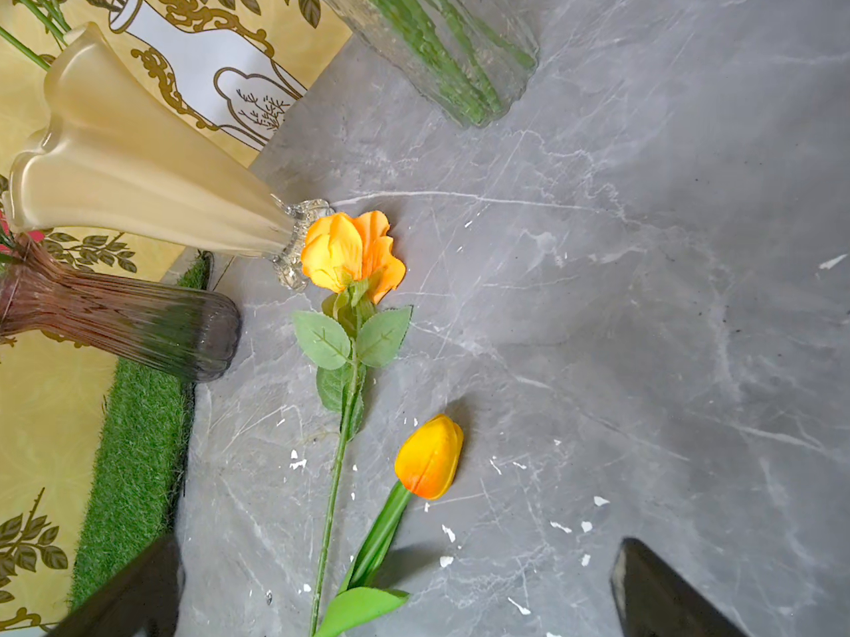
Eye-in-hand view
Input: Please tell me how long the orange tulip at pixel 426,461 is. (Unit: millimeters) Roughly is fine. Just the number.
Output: 44
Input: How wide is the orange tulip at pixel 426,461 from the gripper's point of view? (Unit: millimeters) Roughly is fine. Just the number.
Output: 31
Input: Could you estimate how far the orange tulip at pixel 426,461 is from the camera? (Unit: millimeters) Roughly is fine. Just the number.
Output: 248
